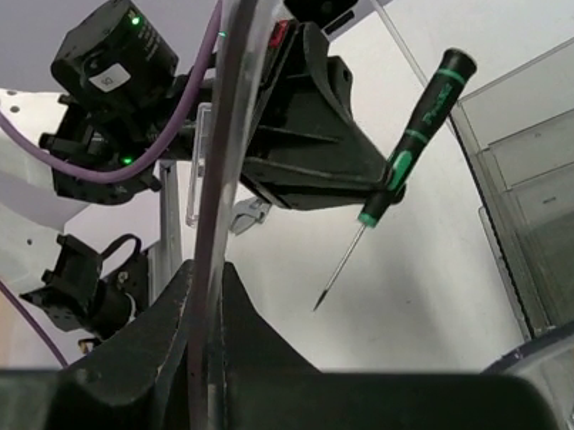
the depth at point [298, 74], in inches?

12.5 inches.

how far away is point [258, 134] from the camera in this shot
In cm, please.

31.2 centimeters.

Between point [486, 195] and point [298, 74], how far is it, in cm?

25.8 centimeters.

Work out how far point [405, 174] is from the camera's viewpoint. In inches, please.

10.9 inches.

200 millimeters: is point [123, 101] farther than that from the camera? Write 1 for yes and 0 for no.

1

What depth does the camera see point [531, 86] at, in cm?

54.3 centimeters.

